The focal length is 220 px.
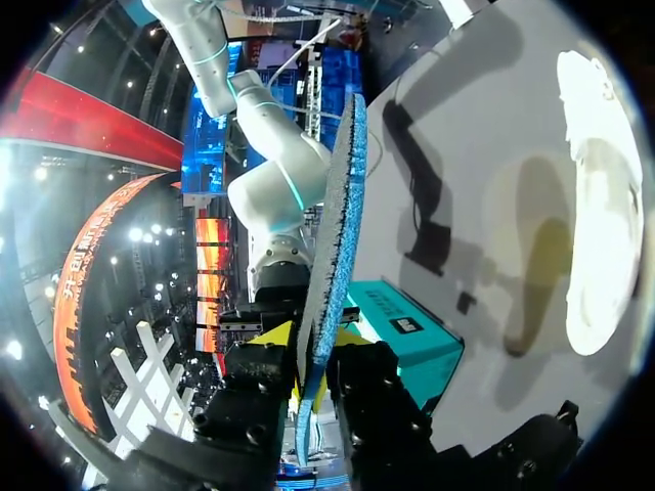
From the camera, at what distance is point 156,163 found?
305.0cm

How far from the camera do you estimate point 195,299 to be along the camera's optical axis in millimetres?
5266

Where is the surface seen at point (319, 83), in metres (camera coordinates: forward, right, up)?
(2.019, -0.013, 1.892)

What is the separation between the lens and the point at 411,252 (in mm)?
491

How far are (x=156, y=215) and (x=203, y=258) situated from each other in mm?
1699

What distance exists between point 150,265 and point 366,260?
5295 mm

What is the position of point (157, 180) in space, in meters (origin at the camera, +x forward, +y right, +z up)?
(3.781, -3.776, 1.491)

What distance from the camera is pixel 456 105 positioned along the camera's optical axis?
0.936 feet

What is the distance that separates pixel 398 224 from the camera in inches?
21.73

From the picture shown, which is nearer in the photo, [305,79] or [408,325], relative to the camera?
[408,325]

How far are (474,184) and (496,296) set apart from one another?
0.604ft

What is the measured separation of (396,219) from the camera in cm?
56.5

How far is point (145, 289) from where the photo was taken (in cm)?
378.5

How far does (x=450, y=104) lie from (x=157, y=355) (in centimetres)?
560.8

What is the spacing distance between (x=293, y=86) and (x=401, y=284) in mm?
2571

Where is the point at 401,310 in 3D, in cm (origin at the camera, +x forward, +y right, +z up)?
(44.3, 17.9, -14.5)

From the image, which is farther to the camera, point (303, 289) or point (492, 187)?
point (492, 187)

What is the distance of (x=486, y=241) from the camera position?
10.49 inches

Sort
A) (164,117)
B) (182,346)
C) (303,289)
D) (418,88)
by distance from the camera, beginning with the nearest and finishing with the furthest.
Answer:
(303,289) → (418,88) → (164,117) → (182,346)

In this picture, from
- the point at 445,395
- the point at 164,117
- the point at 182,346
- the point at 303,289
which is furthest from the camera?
the point at 182,346

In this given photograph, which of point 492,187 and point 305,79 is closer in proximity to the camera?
point 492,187

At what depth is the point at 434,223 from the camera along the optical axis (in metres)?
0.404

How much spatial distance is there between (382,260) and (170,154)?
4664 millimetres
